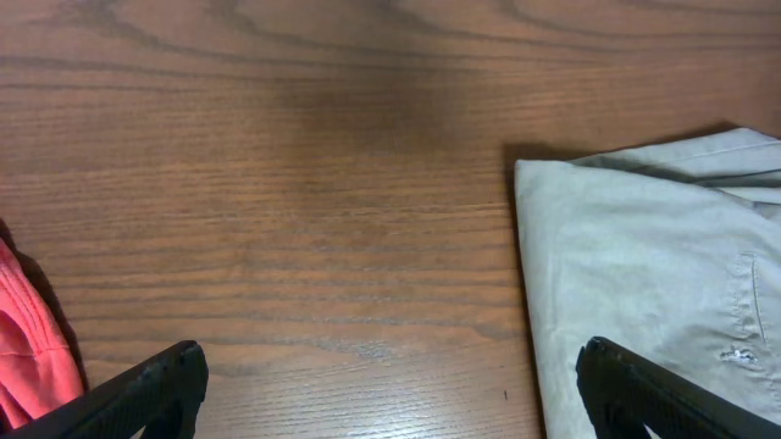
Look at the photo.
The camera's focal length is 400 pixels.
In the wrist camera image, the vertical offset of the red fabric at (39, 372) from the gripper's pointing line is 11 centimetres down.
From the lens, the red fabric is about 23 centimetres away.
